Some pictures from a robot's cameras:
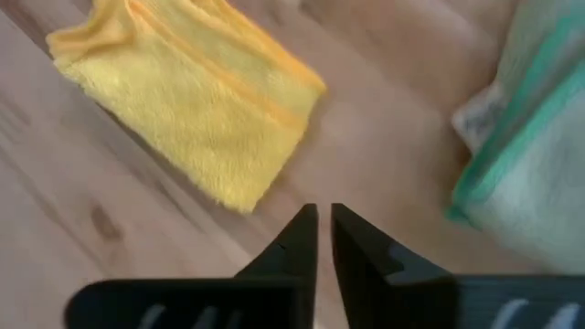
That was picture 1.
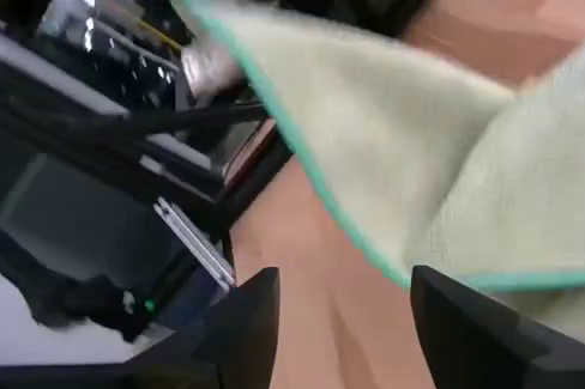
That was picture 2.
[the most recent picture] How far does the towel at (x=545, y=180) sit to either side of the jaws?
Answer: right 8.9cm
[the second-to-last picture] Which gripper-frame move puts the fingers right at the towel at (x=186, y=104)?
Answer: left 7.8cm, up 2.7cm, forward 8.7cm
